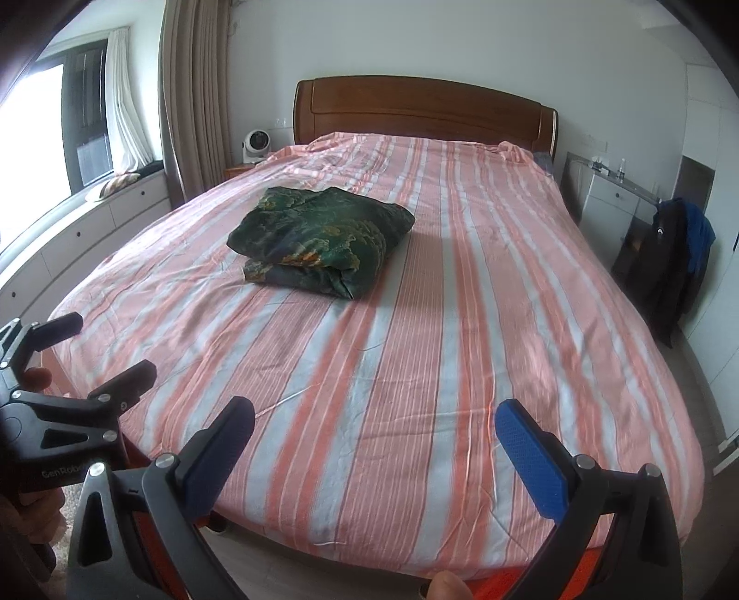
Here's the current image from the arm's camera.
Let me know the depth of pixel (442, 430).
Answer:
0.312 meters
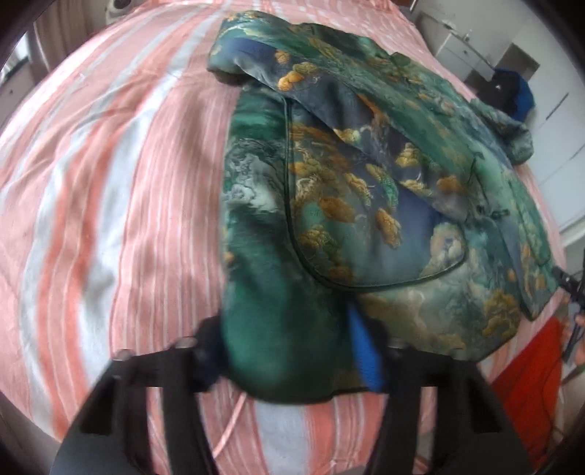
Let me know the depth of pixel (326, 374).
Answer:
0.084 meters
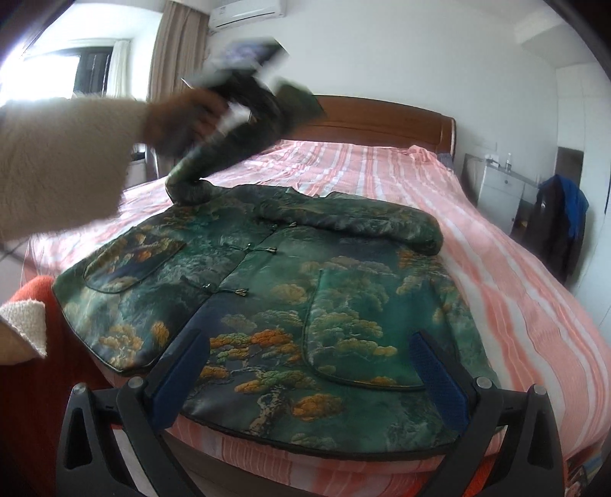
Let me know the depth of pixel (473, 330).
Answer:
0.180 meters
